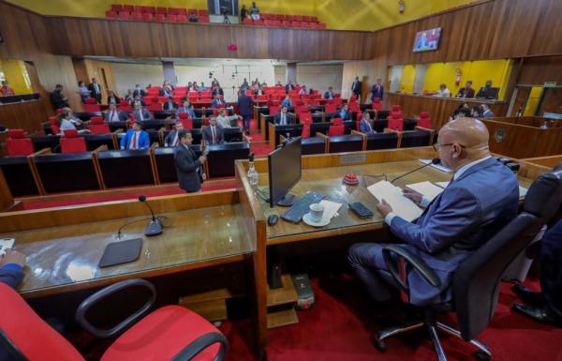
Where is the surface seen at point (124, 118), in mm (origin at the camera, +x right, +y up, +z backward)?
(-4104, 1617, -6859)

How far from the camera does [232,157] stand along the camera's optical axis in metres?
4.55

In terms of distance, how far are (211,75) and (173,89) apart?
11.8ft

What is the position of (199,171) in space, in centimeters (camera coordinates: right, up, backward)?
(-118, 14, -382)

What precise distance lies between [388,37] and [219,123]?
9110mm

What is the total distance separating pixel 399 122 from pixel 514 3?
435 cm

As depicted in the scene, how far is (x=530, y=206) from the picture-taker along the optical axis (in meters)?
1.10

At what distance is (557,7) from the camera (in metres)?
5.86

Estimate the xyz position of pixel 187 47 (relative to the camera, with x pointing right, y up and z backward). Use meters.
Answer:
(-3.60, 5.13, -10.12)

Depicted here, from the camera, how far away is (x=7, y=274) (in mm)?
1272

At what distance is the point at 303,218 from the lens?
1665 mm

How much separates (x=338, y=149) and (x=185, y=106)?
4.66 metres

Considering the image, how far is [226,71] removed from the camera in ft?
47.9

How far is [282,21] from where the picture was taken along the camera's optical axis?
42.4ft

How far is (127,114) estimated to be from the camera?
280 inches

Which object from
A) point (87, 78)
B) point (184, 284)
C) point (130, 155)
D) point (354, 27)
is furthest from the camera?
point (354, 27)

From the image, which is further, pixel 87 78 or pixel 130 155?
pixel 87 78

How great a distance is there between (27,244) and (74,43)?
10846mm

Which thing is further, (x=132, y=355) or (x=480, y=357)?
(x=480, y=357)

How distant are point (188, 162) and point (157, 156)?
4.32 feet

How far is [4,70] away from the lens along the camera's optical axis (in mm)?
8133

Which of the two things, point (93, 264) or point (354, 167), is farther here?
point (354, 167)

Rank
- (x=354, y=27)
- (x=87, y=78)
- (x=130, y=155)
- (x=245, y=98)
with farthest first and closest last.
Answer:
(x=354, y=27) → (x=87, y=78) → (x=245, y=98) → (x=130, y=155)
